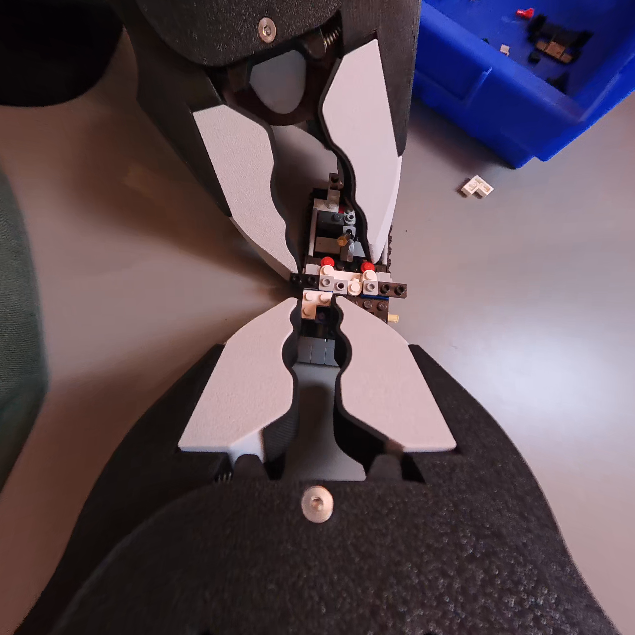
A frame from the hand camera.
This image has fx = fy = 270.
The spot at pixel (311, 321) is further than the spot at pixel (250, 206) by how much in cm?
2.6 cm.
Judging from the image, how far is the spot at pixel (156, 233) from the spot at pixel (193, 258) in cm?
2.9 cm.
How far does the camera sit from the spot at pixel (193, 258) in cm?
16.7 cm.
what depth is the spot at pixel (379, 359) at
Answer in cm.
8.9 cm.
Am I right that the spot at pixel (156, 233) is closer to the camera than the spot at pixel (335, 306), or not? (Y/N)
N.
Looking at this photo, what's the depth of the spot at pixel (41, 259) in cm?
16.0 cm.
how far is the spot at pixel (41, 259) from the spot at pixel (379, 359) in real life
Answer in cm.
20.5 cm.
